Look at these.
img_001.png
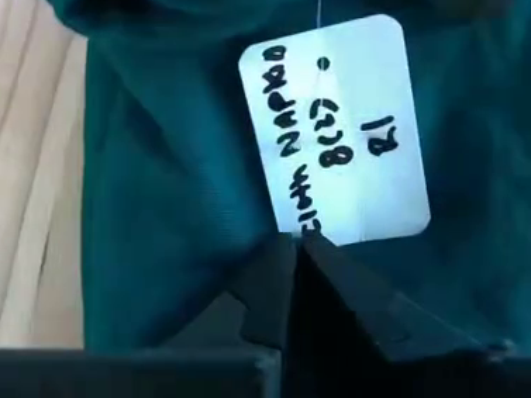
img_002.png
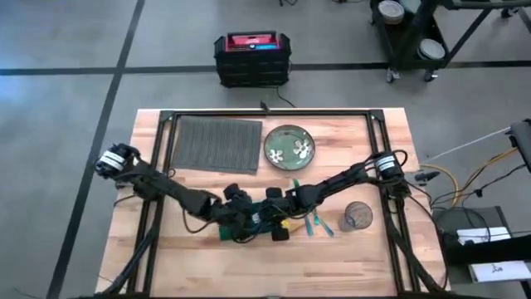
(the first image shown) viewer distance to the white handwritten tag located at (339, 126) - 10.4 centimetres
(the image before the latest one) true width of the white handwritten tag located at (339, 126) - 3.6 centimetres
